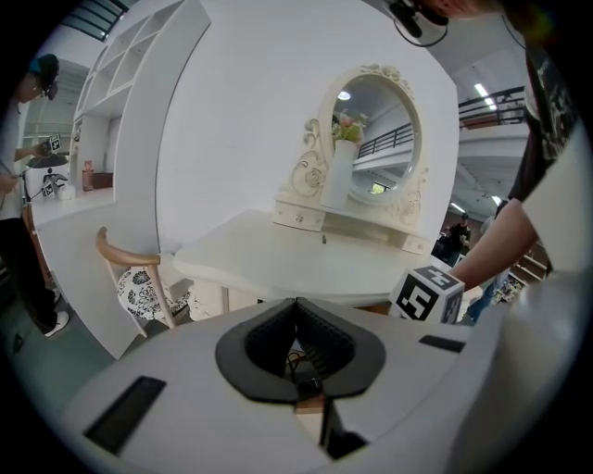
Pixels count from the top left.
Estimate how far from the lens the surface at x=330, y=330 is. 66 millimetres or so.
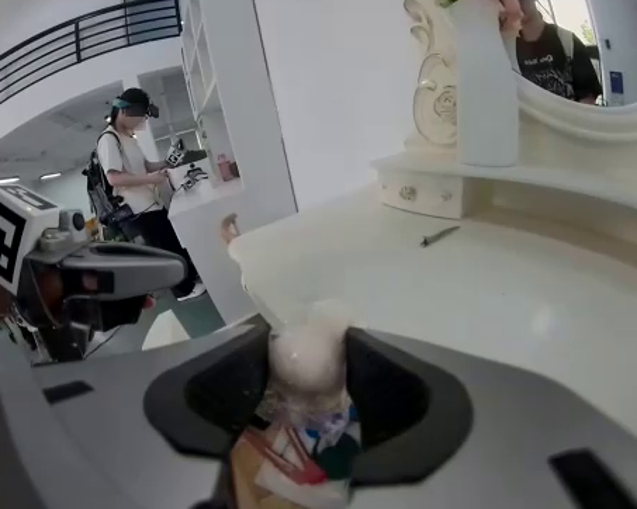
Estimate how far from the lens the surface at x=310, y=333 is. 102 millimetres or so.
